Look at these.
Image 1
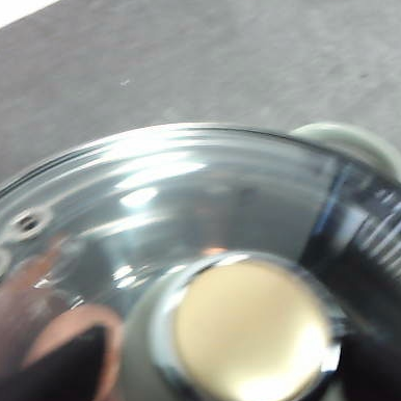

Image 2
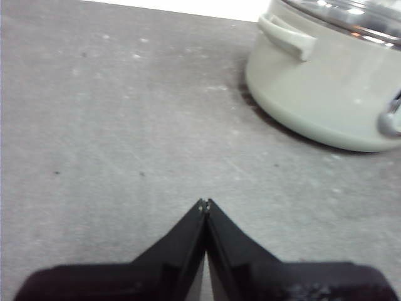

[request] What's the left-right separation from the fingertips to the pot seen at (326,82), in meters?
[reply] right by 0.124 m
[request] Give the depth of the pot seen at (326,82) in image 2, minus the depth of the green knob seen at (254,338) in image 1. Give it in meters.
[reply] 0.178 m
